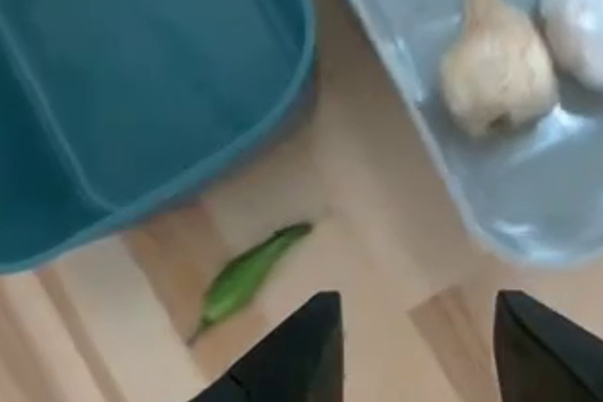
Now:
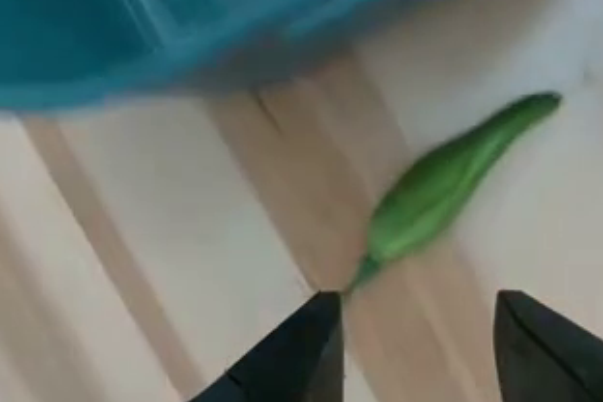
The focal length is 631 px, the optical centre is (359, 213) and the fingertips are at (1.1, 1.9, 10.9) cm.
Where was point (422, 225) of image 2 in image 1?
[228, 301]
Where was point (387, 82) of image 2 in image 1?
[217, 213]
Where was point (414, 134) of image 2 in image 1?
[231, 244]
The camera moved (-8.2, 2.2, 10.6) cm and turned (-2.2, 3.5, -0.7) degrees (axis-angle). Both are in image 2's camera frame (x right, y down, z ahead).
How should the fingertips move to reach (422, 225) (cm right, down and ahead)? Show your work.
In image 1: (228, 301)
Lens distortion: small
With the camera's turn undone = (228, 301) rotated by (2.2, -3.5, 0.7) degrees = (187, 276)
Shift in x = 187 - 422 = -235 px
Pixels from centre = 187 - 359 = -172 px
Depth = (focal length * move right - pixels from centre * move ahead) / shift = (631 * (-8.2) - (-172) * 10.6) / (-235) = (-5174.2 - (-1823.2)) / (-235) = -3351 / (-235) = 14.3 cm
Right of the camera = (x - centre x) * depth / focal length = (422 - 359) * 14.3 / 631 = 1.4 cm
Down from the camera = (y - centre y) * depth / focal length = (225 - 213) * 14.3 / 631 = 0.3 cm
Offset = (right, down, depth) - fingertips = (1.4, 0.3, 14.3) - (1.1, 1.9, 10.9) = (0.3, -1.6, 3.4) cm
Would closing now pinch that exact spot? no
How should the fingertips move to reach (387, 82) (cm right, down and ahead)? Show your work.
In image 1: (217, 213)
Lens distortion: small
With the camera's turn undone = (217, 213) rotated by (2.2, -3.5, 0.7) degrees = (176, 187)
Shift in x = 176 - 387 = -211 px
Pixels from centre = 176 - 359 = -183 px
Depth = (focal length * move right - pixels from centre * move ahead) / shift = (631 * (-8.2) - (-183) * 10.6) / (-211) = (-5174.2 - (-1939.8)) / (-211) = -3234.4 / (-211) = 15.3 cm
Right of the camera = (x - centre x) * depth / focal length = (387 - 359) * 15.3 / 631 = 0.7 cm
Down from the camera = (y - centre y) * depth / focal length = (82 - 213) * 15.3 / 631 = -3.2 cm
Offset = (right, down, depth) - fingertips = (0.7, -3.2, 15.3) - (1.1, 1.9, 10.9) = (-0.4, -5.1, 4.4) cm
Would closing now pinch that exact spot? no
